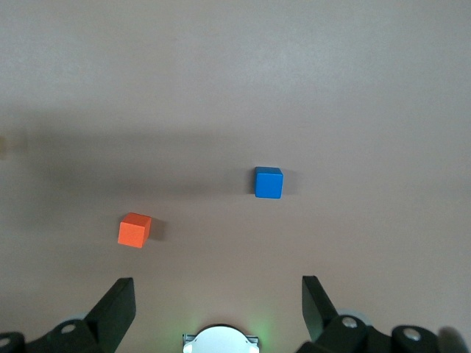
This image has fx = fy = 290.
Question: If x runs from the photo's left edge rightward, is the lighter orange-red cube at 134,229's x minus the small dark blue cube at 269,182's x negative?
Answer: yes

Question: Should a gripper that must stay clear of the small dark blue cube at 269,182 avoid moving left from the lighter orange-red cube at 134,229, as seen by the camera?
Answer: no

